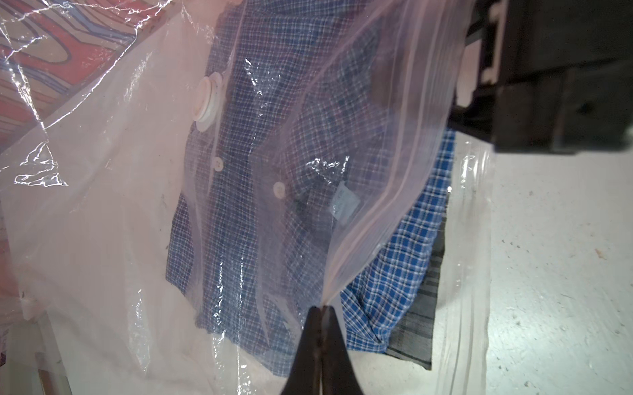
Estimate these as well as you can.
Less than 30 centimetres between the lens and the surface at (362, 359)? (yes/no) Yes.
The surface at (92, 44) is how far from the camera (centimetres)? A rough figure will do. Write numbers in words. Thirty-three centimetres.
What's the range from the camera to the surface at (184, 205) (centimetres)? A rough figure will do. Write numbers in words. Twenty-six centimetres.
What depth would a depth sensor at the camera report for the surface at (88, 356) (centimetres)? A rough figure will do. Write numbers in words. Thirty-one centimetres.
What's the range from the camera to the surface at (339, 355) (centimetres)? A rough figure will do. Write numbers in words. Seven centimetres.
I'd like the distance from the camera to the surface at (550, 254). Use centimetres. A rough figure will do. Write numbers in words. Eighteen centimetres.
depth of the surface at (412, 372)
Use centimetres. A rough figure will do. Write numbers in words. Twenty centimetres.
